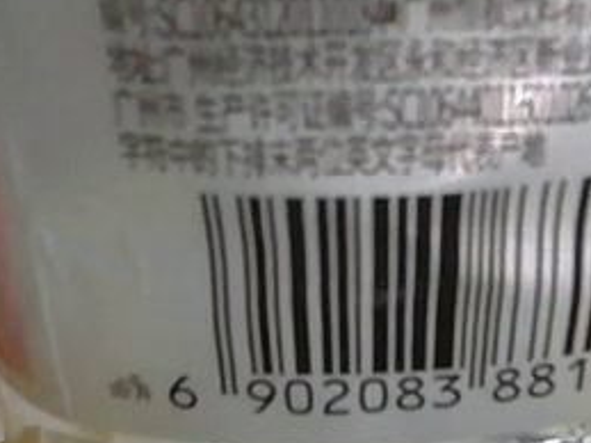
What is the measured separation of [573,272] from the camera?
0.166 feet

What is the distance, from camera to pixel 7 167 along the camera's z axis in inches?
1.97

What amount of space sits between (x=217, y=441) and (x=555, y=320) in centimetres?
2.2

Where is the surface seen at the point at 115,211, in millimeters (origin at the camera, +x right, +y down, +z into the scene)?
(-9, -1, 48)

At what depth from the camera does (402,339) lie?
0.05m

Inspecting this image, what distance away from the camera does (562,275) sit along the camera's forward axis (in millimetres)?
50

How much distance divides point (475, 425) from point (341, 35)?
0.03 metres

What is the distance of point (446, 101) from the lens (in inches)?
1.70

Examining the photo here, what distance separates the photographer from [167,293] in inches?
1.99

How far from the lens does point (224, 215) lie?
47mm

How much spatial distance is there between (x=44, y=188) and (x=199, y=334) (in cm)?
1.2

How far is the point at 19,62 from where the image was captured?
46 mm

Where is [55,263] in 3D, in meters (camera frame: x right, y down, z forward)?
(-0.013, 0.002, 0.052)

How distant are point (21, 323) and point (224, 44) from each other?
24mm

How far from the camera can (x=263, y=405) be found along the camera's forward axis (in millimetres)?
54

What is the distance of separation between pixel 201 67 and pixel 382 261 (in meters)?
0.01

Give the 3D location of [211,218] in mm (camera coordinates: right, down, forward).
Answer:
(-4, 0, 47)
